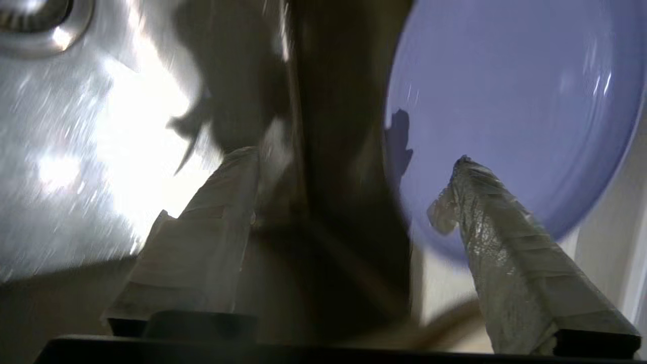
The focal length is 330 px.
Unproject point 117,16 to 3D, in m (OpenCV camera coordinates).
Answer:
(-0.200, -0.161, 0.309)

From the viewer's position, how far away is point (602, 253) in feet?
0.919

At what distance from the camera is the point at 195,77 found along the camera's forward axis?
1.145ft

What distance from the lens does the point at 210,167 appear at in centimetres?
37.8

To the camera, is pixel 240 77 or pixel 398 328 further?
pixel 240 77

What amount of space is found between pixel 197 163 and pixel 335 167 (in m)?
0.159

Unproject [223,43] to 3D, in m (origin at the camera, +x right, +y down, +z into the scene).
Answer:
(-0.111, -0.152, 0.350)

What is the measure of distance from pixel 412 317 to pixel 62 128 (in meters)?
0.366

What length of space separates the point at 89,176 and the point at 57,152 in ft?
0.111

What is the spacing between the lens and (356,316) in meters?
0.264

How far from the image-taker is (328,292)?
297 mm

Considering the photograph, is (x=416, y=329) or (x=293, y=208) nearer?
(x=416, y=329)

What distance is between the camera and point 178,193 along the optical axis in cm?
36.8

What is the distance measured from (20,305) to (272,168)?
271mm

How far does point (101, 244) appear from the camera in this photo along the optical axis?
0.344 meters

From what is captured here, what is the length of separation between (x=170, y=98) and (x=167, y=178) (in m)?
0.087

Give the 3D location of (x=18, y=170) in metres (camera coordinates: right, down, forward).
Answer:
(-0.291, -0.013, 0.305)

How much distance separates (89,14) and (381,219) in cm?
32.8

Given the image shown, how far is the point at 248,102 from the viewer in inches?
14.78

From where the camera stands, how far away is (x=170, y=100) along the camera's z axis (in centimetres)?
34.5
